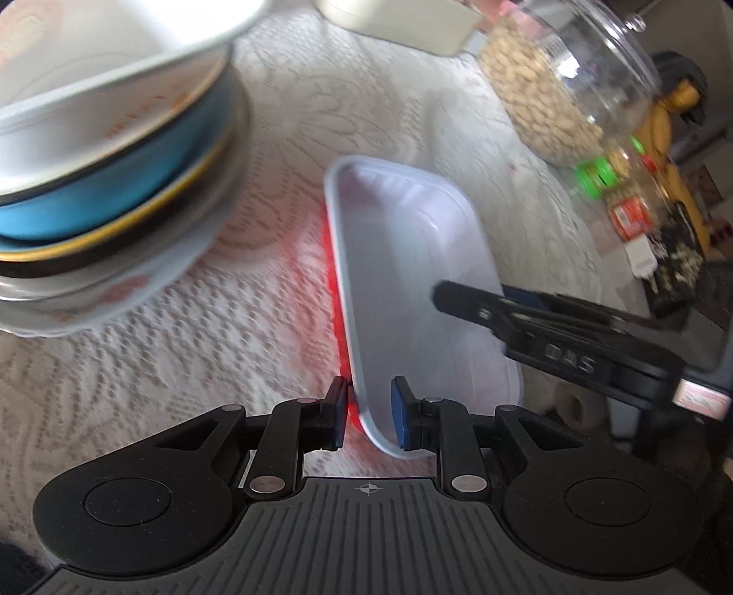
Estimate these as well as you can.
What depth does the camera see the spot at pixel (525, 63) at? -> 331 mm
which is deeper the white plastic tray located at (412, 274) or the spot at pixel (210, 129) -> the white plastic tray located at (412, 274)
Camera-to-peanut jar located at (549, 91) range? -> 337 mm
